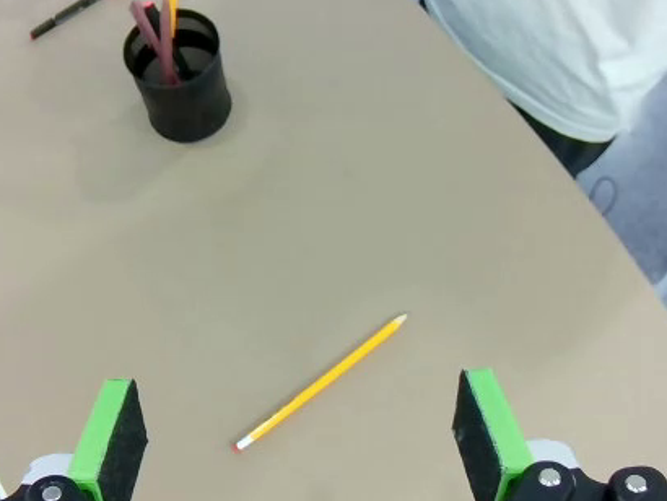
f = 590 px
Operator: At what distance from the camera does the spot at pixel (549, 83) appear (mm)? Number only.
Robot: 654
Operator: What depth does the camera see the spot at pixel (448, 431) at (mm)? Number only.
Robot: 475
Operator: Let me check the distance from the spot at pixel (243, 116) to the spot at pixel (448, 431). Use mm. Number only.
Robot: 343
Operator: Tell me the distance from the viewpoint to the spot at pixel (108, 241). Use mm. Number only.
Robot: 505
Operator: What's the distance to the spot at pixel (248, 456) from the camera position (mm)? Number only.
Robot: 460
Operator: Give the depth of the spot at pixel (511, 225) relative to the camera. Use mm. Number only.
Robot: 533
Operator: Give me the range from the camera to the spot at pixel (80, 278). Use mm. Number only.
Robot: 493
